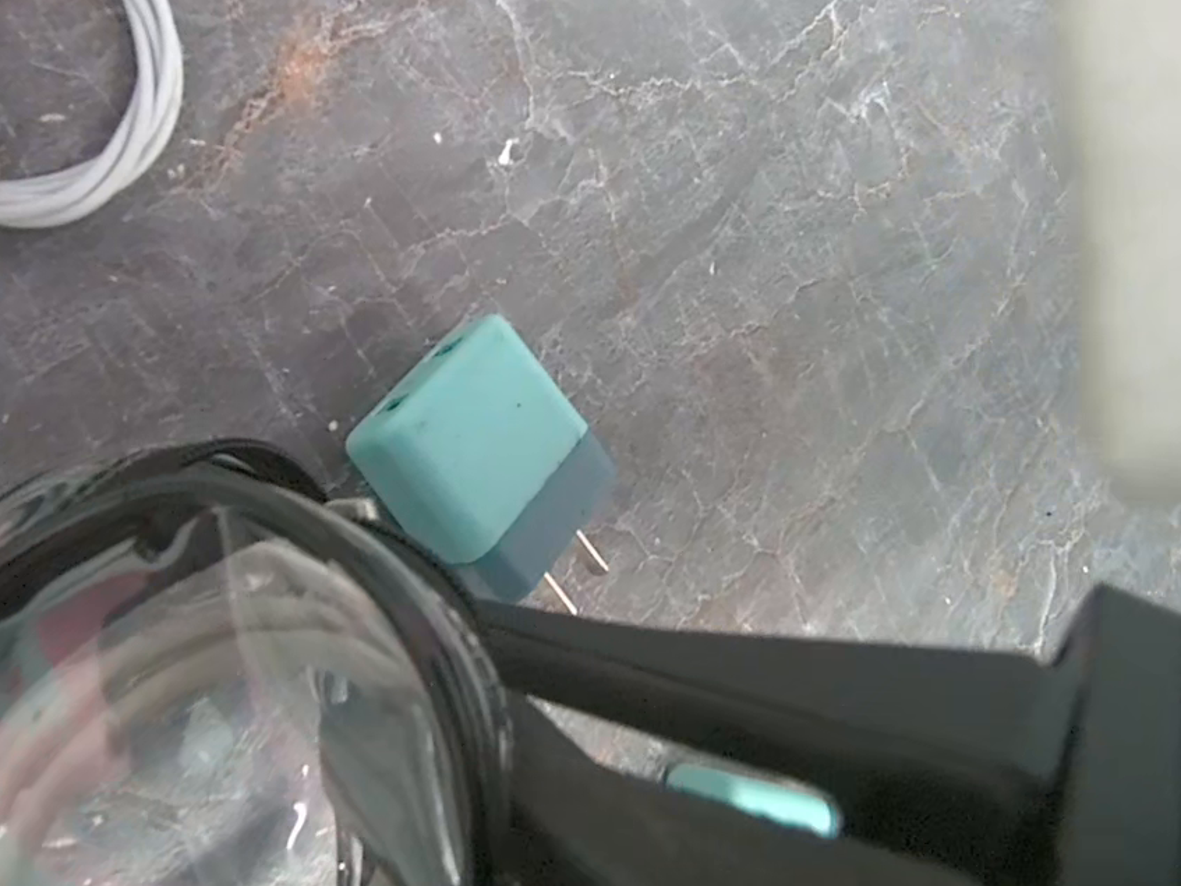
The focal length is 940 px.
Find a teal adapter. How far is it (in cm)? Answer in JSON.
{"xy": [477, 455], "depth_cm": 19.3}
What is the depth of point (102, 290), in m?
0.184
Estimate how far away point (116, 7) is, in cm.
19.1
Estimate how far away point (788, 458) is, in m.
0.280
